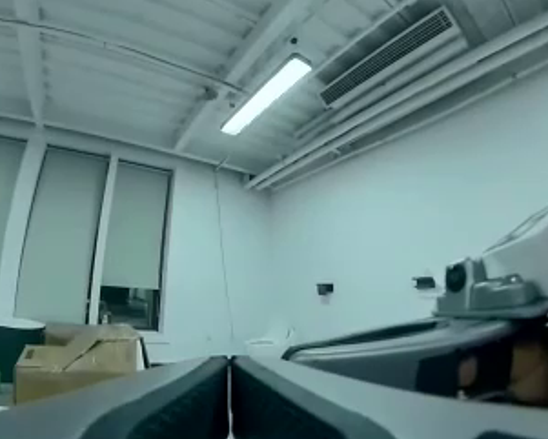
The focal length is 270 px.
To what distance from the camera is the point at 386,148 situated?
111.59 inches

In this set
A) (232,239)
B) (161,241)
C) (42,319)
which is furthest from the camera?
(232,239)

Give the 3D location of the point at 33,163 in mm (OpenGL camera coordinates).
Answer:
(-2684, 658, -2349)

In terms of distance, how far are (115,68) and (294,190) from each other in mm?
2696

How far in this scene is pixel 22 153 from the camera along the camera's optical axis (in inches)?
91.79

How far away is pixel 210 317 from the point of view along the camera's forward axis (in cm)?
333.3

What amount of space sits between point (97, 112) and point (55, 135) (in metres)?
0.63

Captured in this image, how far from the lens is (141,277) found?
9.696ft

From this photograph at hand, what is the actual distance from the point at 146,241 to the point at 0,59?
2.55m

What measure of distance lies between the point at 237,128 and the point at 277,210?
168.2cm

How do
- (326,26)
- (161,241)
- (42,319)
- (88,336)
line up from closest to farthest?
(88,336), (326,26), (42,319), (161,241)

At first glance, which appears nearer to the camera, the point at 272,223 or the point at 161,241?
the point at 161,241

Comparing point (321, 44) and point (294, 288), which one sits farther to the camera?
point (294, 288)

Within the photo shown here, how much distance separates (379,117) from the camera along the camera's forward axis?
8.314ft

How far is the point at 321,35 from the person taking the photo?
6.498ft

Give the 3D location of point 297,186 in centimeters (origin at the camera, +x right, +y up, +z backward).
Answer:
(33.6, 45.7, -385.9)

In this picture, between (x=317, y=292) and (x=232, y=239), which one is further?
(x=232, y=239)

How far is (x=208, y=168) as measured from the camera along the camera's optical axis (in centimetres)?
378.3

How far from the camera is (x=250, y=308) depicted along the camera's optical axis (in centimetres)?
370.9

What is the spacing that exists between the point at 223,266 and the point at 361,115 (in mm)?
2464

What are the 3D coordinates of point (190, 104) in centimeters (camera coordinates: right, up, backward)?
(-86.8, 124.4, -271.6)

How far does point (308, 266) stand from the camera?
346.4 cm

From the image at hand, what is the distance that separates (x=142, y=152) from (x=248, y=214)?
5.677ft
